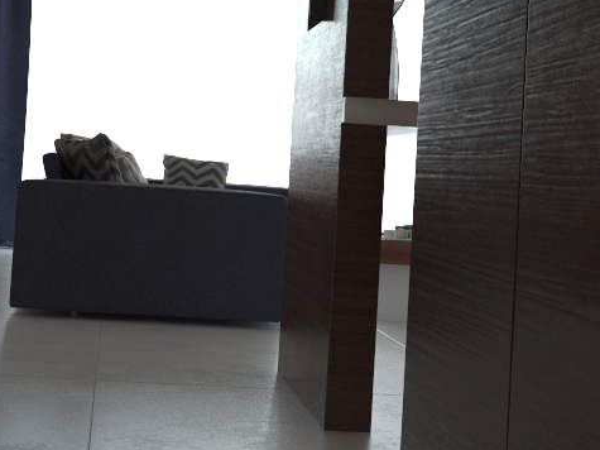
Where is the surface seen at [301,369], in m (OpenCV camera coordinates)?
(0.00, 0.37, 2.94)

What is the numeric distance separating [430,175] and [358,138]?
76 cm

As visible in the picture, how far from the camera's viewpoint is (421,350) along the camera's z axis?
1.86m

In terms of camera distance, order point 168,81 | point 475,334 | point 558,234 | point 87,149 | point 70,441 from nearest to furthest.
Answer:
1. point 558,234
2. point 475,334
3. point 70,441
4. point 87,149
5. point 168,81

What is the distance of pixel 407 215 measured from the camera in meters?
7.68

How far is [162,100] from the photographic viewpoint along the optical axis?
292 inches

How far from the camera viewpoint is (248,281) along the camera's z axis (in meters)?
4.18

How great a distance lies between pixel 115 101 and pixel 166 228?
3416 millimetres

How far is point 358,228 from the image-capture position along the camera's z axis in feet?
8.54

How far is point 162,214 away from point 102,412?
159cm

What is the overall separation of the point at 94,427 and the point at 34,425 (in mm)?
128

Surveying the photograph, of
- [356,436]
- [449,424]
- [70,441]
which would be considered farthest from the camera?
[356,436]

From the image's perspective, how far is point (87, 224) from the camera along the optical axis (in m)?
4.07

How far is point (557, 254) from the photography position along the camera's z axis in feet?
4.35

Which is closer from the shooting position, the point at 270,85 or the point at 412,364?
the point at 412,364

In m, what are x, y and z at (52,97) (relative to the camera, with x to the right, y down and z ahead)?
(-1.64, -0.84, 7.24)

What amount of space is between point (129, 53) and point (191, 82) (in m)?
0.46

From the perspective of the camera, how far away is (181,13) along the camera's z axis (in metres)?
7.37

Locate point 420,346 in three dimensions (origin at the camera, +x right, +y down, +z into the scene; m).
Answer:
(0.19, 0.19, 1.87)

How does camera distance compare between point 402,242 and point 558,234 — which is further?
point 402,242

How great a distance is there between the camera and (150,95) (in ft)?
24.3

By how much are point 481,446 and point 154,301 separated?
268 cm

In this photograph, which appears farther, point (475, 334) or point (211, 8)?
point (211, 8)
